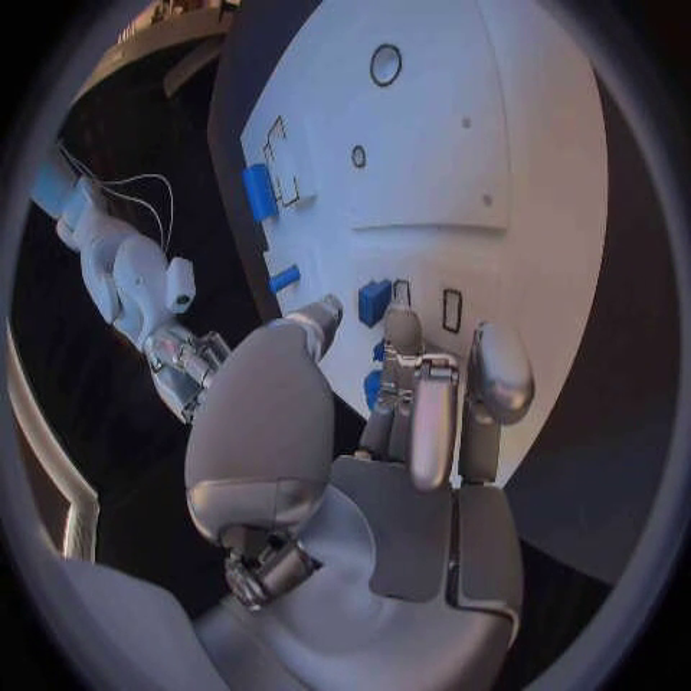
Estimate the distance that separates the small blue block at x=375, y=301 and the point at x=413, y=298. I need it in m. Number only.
0.026
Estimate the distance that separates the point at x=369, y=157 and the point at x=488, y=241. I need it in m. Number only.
0.078
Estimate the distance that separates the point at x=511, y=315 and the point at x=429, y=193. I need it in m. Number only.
0.064
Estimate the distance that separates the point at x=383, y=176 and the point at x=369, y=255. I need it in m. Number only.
0.046
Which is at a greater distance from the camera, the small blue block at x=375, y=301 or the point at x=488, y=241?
small blue block at x=375, y=301
